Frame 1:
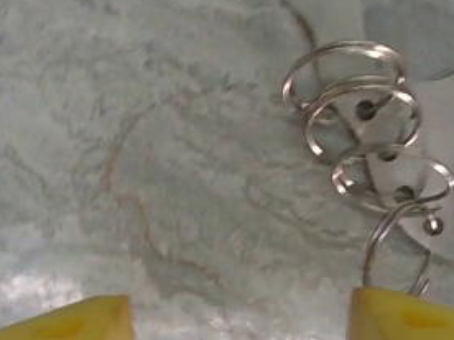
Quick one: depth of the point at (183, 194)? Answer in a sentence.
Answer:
The distance between the camera and the point at (183, 194) comes out to 0.135 m.
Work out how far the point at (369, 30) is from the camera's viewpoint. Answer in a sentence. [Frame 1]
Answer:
The photo places the point at (369, 30) at a depth of 0.130 m.
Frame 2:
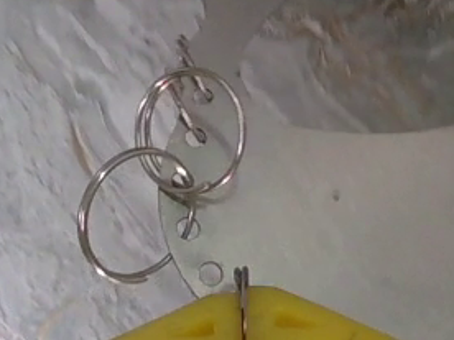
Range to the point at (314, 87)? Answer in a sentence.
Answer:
In camera coordinates, the point at (314, 87) has a depth of 0.203 m.
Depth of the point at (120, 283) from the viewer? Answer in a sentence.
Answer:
The camera depth at the point at (120, 283) is 0.209 m.
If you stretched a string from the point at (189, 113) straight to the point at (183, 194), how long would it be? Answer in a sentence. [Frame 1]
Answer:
From the point at (189, 113) to the point at (183, 194) it is 0.017 m.
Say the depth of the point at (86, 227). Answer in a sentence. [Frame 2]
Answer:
Seen from the camera, the point at (86, 227) lies at a depth of 0.211 m.
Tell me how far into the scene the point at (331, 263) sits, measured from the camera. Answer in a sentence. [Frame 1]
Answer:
The camera sees the point at (331, 263) at a depth of 0.139 m.
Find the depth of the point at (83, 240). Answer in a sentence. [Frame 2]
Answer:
The distance from the camera to the point at (83, 240) is 0.211 m.
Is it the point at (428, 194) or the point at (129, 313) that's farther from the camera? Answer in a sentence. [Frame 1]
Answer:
In terms of distance to the camera, between the point at (428, 194) and the point at (129, 313) the larger belongs to the point at (428, 194).
